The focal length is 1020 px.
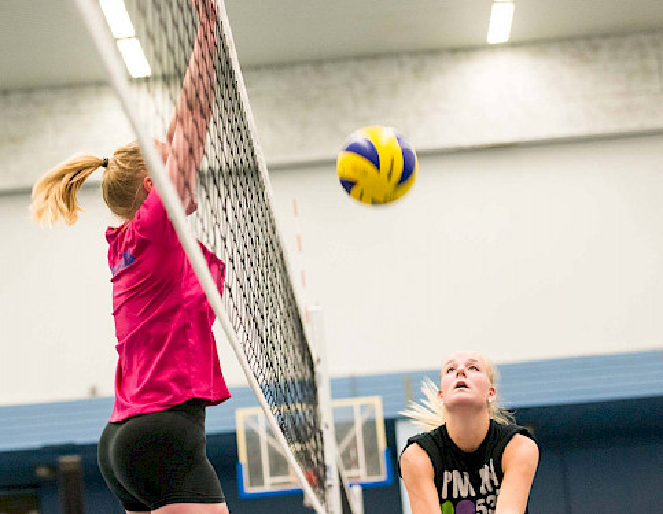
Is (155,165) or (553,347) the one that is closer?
(155,165)

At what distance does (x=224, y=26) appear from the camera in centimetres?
311

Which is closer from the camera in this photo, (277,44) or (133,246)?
(133,246)

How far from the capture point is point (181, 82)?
8.23 feet

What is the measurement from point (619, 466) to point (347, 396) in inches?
210

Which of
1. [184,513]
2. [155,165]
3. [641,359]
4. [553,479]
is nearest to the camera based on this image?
[155,165]

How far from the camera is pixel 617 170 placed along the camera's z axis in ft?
43.8

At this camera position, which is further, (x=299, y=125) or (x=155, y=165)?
(x=299, y=125)

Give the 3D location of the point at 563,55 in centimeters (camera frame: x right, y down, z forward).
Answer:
(305, -266, 1343)

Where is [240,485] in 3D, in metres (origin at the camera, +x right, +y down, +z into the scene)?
(-1.24, 3.13, 13.91)

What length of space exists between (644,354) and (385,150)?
7323 millimetres

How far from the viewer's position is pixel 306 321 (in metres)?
4.66

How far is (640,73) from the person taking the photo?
1339cm

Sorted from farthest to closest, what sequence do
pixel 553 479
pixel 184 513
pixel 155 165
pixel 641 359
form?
1. pixel 553 479
2. pixel 641 359
3. pixel 184 513
4. pixel 155 165

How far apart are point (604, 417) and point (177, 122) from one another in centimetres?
1159

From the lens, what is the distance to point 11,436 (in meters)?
11.6

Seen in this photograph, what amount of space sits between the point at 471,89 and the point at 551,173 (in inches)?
59.6

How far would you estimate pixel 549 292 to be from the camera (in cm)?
1312

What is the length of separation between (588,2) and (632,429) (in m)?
6.14

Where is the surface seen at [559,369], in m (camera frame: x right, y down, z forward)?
(2.60, 1.29, 11.72)

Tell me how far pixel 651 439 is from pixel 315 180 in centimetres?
633

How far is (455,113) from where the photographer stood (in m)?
13.3

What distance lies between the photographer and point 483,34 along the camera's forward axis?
43.0 feet
